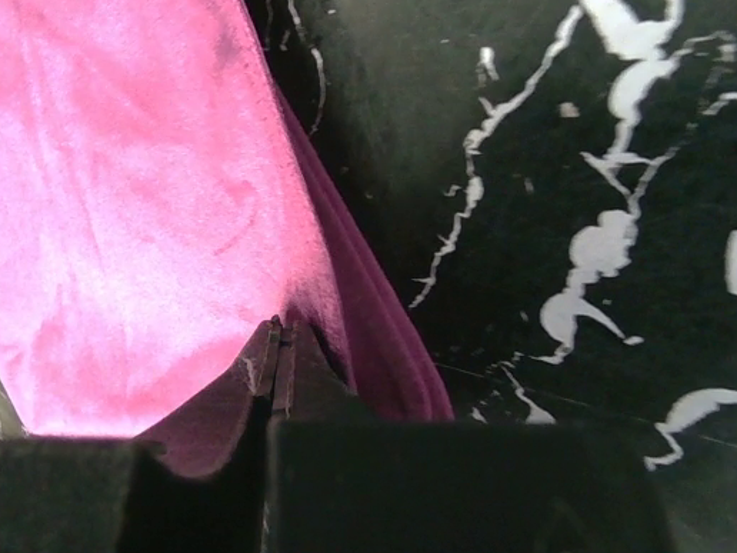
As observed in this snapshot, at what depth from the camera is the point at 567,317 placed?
0.373ft

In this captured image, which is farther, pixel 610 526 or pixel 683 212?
pixel 683 212

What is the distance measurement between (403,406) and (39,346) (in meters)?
0.191

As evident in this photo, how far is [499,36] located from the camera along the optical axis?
9.6 cm

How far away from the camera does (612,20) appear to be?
0.087 m

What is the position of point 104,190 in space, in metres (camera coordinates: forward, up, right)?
(0.177, 0.025, -0.078)

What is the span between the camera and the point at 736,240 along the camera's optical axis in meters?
0.092

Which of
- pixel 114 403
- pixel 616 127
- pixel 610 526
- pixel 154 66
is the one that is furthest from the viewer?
pixel 114 403

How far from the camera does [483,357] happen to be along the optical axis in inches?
5.09

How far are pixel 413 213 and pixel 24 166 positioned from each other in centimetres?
15.0

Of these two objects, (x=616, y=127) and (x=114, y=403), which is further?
(x=114, y=403)

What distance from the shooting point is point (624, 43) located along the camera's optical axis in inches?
3.43

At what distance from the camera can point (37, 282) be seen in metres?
0.236

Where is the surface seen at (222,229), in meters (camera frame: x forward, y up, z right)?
(0.155, 0.012, -0.037)

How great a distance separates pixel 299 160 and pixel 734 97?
75 mm

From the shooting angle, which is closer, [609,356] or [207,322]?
[609,356]

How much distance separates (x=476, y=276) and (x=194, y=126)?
74 mm

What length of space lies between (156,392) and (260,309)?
0.269 feet

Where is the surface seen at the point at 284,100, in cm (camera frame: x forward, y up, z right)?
(12.5, 3.6, -1.7)

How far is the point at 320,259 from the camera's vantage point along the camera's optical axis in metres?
0.133

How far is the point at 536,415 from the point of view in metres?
0.128

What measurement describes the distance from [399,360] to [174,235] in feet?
0.244

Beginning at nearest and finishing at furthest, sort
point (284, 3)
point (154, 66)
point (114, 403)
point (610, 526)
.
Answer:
point (610, 526) < point (284, 3) < point (154, 66) < point (114, 403)
